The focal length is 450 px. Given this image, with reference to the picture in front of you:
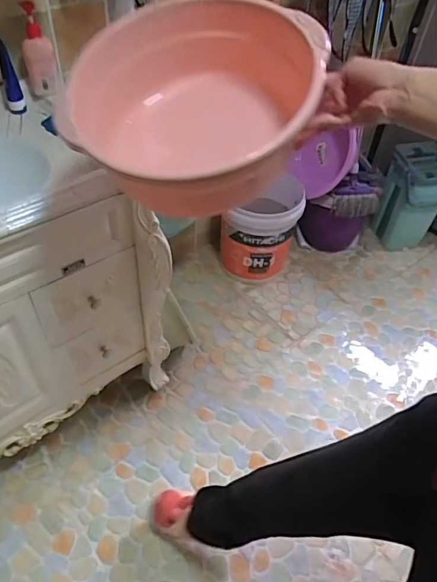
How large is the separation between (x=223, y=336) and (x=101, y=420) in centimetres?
52.2

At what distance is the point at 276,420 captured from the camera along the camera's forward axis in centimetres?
143.4

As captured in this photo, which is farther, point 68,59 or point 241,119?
point 68,59

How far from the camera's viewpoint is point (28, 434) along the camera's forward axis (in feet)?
3.75

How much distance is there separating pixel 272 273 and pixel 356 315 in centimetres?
36.1

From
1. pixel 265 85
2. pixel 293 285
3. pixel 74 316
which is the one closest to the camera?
pixel 265 85

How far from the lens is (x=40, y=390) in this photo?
108.1 centimetres

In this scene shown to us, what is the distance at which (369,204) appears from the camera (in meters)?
1.80

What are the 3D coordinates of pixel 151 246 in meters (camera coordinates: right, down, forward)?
(-0.152, -0.099, 0.998)

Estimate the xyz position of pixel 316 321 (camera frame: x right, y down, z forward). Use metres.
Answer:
(0.369, 0.114, 1.742)

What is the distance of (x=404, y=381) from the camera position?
157.1cm

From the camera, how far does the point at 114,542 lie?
1158 mm

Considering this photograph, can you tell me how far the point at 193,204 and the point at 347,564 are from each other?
40.98 inches

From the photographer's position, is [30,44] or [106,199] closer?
[106,199]

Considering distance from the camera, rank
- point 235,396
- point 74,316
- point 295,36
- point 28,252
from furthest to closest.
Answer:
point 235,396, point 74,316, point 28,252, point 295,36

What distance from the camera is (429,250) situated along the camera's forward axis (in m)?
2.12

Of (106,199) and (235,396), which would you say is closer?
(106,199)

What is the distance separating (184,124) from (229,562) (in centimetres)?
104.3

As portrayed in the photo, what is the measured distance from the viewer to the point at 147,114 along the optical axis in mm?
719

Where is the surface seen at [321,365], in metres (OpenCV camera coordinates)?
(0.357, 0.262, 1.606)

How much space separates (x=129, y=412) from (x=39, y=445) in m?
0.28

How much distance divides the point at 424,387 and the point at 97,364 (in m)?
1.07

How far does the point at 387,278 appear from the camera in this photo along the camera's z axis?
77.67 inches
